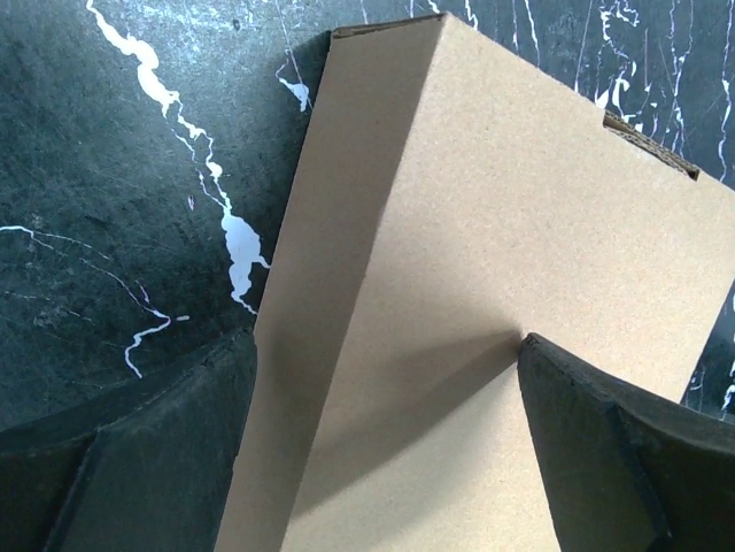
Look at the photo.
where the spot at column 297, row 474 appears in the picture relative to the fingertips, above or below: below
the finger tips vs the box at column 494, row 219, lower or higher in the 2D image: lower
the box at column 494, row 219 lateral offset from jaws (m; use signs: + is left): -0.029
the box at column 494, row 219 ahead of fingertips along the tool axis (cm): 1.3
